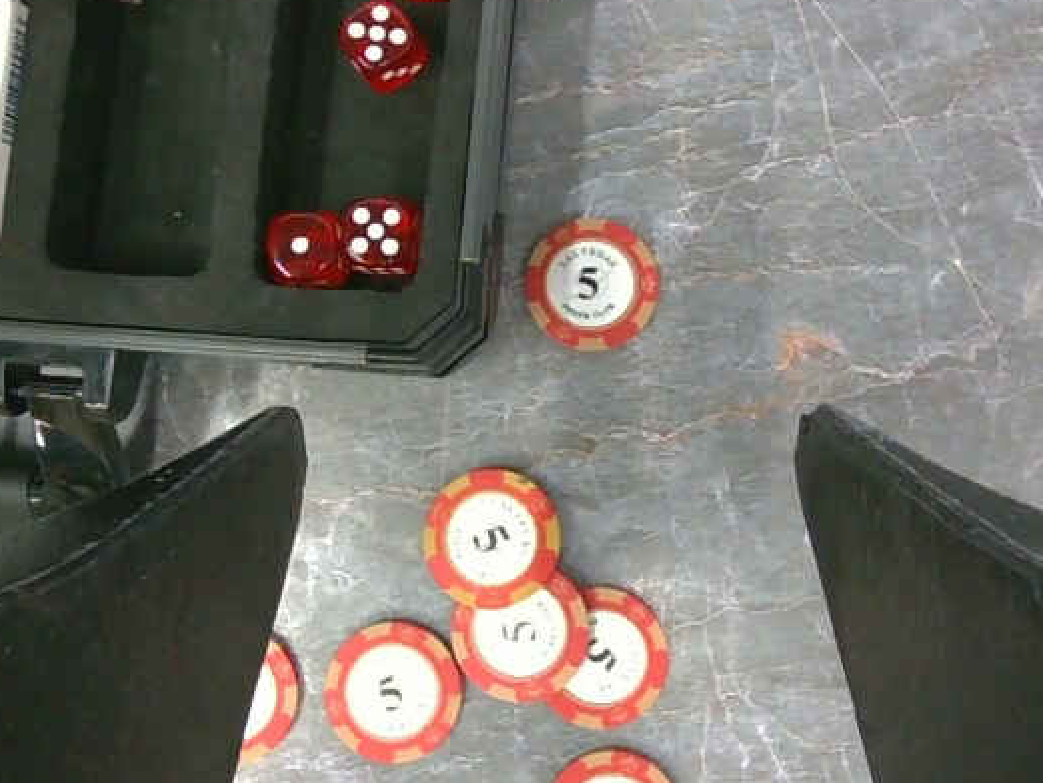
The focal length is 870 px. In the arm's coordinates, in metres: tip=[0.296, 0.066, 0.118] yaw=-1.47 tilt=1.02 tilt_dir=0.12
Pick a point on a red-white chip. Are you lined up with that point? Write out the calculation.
Red-white chip: pixel (613, 691)
Spot straight below the gripper: (559, 428)
Gap right in the picture ≈ 0.016 m
Gap up in the picture ≈ -0.075 m
Picture right, in the arm's axes = (cos(yaw), sin(yaw)) = (cos(-1.47), sin(-1.47)) = (0.101, -0.995)
Picture up, in the arm's axes = (-sin(yaw), cos(yaw)) = (0.995, 0.101)
Move = gap right × picture right + gap up × picture up = 0.016 × (0.101, -0.995) + (-0.075) × (0.995, 0.101) = (-0.073, -0.023) m
Goal = tip + move = (0.296, 0.066) + (-0.073, -0.023) = (0.223, 0.043) m
Length of the move = √((-0.073)² + (-0.023)²) = 0.077 m
Lined up (within 0.02 m)? 0.077 ≥ 0.02, so no
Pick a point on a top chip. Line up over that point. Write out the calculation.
Top chip: pixel (495, 533)
Spot straight below the gripper: (559, 428)
Gap right in the picture ≈ -0.019 m
Gap up in the picture ≈ -0.030 m
Picture right, in the arm's axes = (cos(yaw), sin(yaw)) = (cos(-1.47), sin(-1.47)) = (0.101, -0.995)
Picture up, in the arm's axes = (-sin(yaw), cos(yaw)) = (0.995, 0.101)
Move = gap right × picture right + gap up × picture up = -0.019 × (0.101, -0.995) + (-0.030) × (0.995, 0.101) = (-0.032, 0.016) m
Goal = tip + move = (0.296, 0.066) + (-0.032, 0.016) = (0.264, 0.082) m
Length of the move = √((-0.032)² + 0.016²) = 0.036 m
Lined up already (within 0.02 m)? 0.036 ≥ 0.02, so no
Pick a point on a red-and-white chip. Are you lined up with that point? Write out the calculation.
Red-and-white chip: pixel (395, 677)
Spot straight below the gripper: (559, 428)
Gap right in the picture ≈ -0.047 m
Gap up in the picture ≈ -0.072 m
Picture right, in the arm's axes = (cos(yaw), sin(yaw)) = (cos(-1.47), sin(-1.47)) = (0.101, -0.995)
Picture up, in the arm's axes = (-sin(yaw), cos(yaw)) = (0.995, 0.101)
Move = gap right × picture right + gap up × picture up = -0.047 × (0.101, -0.995) + (-0.072) × (0.995, 0.101) = (-0.076, 0.039) m
Goal = tip + move = (0.296, 0.066) + (-0.076, 0.039) = (0.220, 0.105) m
Length of the move = √((-0.076)² + 0.039²) = 0.085 m
Lined up (within 0.02 m)? 0.085 ≥ 0.02, so no
